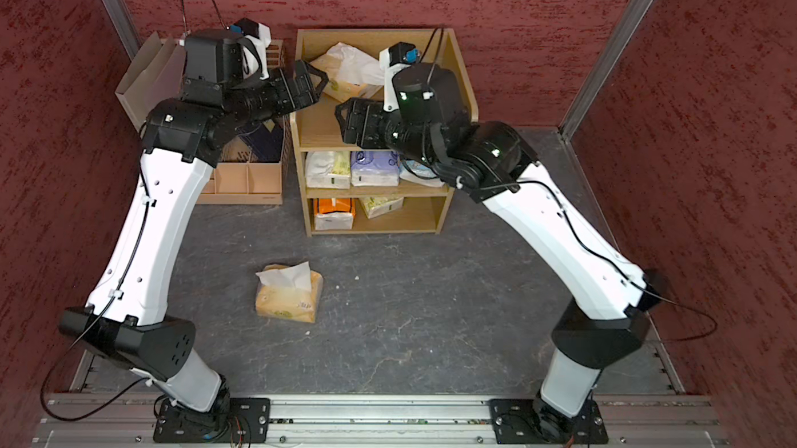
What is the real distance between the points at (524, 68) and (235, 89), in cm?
85.2
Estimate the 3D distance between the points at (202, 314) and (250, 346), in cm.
13.0
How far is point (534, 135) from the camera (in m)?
1.23
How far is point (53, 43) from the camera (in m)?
0.78
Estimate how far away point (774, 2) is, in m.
0.66
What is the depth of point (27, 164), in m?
0.71
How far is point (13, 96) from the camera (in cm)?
68.8
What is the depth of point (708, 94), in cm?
78.6
